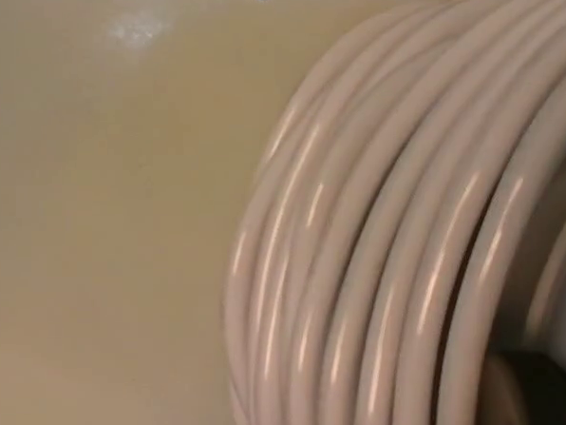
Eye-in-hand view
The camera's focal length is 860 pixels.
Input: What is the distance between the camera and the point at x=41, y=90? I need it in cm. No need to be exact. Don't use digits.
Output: Eighteen centimetres.
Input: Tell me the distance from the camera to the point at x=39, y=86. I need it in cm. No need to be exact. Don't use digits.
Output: Eighteen centimetres.
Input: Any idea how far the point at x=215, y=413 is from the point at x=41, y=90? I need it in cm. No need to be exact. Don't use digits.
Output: Nine centimetres.
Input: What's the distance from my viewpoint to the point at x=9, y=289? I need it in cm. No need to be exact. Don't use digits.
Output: Nineteen centimetres.
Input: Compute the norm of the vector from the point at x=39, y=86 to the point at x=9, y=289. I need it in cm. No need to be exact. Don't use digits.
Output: Five centimetres.
